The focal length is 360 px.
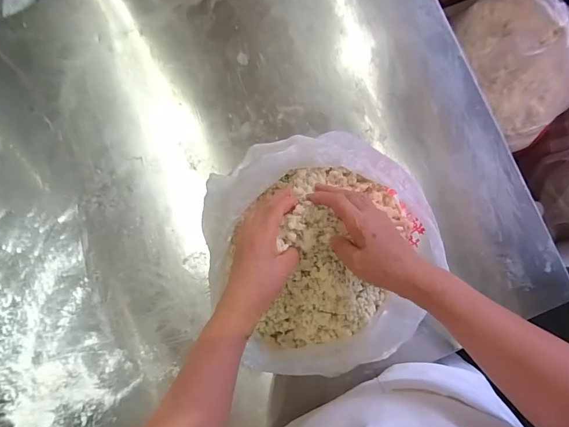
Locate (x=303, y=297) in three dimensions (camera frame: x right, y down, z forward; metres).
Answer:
(0.027, 0.113, 0.469)

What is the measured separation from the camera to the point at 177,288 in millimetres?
592

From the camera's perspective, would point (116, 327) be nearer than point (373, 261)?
No

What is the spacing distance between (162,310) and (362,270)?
362 millimetres

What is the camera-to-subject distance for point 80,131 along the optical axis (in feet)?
2.07

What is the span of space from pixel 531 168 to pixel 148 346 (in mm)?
1072

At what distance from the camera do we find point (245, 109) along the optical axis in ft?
1.97

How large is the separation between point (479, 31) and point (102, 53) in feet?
2.32

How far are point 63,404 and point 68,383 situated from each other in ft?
0.12

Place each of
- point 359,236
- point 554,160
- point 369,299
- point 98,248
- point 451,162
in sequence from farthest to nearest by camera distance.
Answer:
point 554,160 > point 98,248 > point 451,162 > point 369,299 > point 359,236

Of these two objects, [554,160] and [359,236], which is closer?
[359,236]

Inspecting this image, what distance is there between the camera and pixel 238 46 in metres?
0.62

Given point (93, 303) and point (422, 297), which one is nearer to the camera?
point (422, 297)

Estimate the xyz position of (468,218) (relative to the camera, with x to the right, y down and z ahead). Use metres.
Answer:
(0.293, 0.010, 0.548)

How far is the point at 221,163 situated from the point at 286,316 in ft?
0.89

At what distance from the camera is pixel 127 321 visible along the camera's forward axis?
1.922 ft

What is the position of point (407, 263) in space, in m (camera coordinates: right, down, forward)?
(0.129, 0.054, 0.363)

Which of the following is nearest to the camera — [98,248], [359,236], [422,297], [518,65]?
[422,297]

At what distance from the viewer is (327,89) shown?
589mm

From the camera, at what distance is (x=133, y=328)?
0.59 meters

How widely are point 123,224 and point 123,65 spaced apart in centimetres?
25.9

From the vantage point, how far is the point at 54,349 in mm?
604

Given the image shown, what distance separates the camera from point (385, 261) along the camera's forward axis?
366 mm
